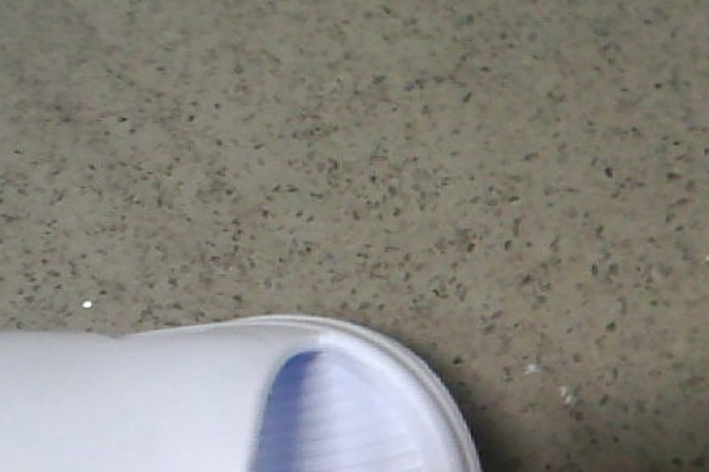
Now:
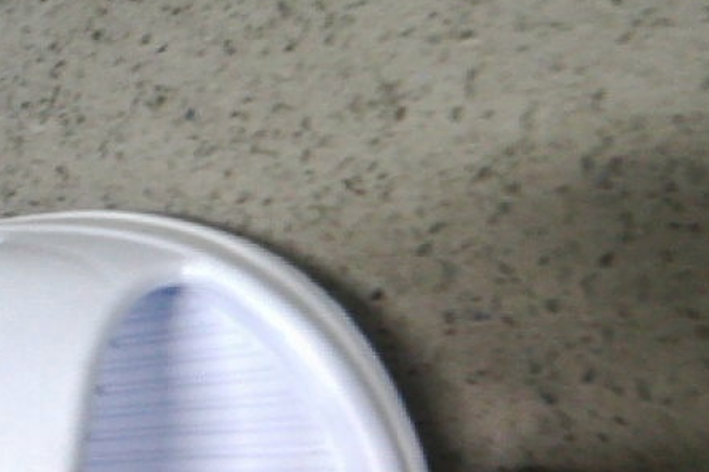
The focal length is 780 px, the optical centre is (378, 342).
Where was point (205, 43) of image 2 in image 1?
[340, 213]
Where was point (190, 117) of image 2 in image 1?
[329, 258]
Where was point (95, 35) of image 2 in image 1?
[264, 213]
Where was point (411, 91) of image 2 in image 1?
[478, 233]
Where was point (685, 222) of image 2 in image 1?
[660, 301]
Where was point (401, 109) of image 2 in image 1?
[471, 245]
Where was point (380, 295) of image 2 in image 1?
[460, 360]
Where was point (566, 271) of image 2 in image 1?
[586, 335]
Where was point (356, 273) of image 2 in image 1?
[443, 347]
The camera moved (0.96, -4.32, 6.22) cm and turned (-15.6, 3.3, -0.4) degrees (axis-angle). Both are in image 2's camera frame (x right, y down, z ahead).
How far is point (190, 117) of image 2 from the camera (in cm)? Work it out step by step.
In image 1: (329, 258)
Lens distortion: small
With the camera's turn undone = (329, 258) rotated by (15.6, -3.3, 0.4) degrees = (280, 29)
Parallax in x = 280 - 190 = 90 px
Pixels from centre = 280 - 378 = -98 px
Depth = (focal length × move right - pixels from centre × move ahead) / parallax = (780 × 0.96 - (-98) × 6.22) / 90 = (748.8 - (-609.56)) / 90 = 1358.36 / 90 = 15.1 cm
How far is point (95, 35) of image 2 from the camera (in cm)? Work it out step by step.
In image 1: (264, 213)
Lens distortion: small
With the camera's turn undone = (264, 213) rotated by (15.6, -3.3, 0.4) degrees = (207, -26)
Parallax in x = 207 - 95 = 112 px
Pixels from centre = 207 - 378 = -171 px
Depth = (focal length × move right - pixels from centre × move ahead) / parallax = (780 × 0.96 - (-171) × 6.22) / 112 = (748.8 - (-1063.62)) / 112 = 1812.42 / 112 = 16.2 cm
